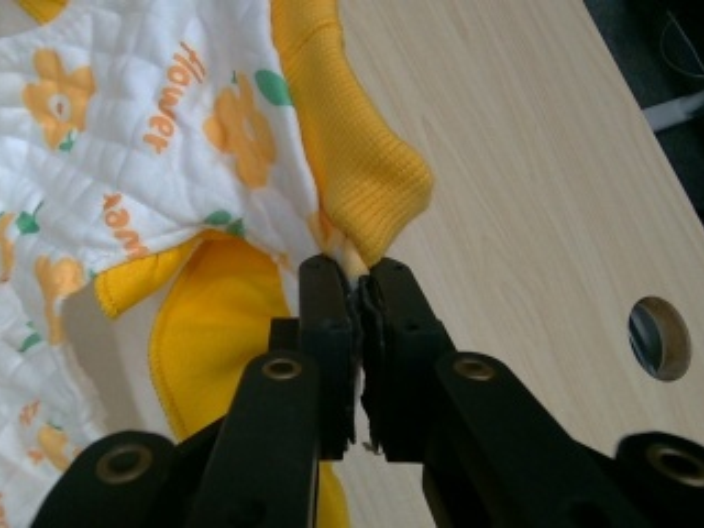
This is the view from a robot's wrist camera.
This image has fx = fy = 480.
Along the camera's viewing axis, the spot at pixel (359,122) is 9.3 centimetres out.
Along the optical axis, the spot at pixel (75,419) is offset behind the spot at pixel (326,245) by 5.7 centimetres.
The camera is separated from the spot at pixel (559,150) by 30.2 centimetres.
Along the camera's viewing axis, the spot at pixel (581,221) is 29.5 centimetres out.
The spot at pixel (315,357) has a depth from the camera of 7.9 centimetres.
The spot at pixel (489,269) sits 26.0 centimetres from the camera.
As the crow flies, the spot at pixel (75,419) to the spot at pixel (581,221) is 28.1 centimetres.
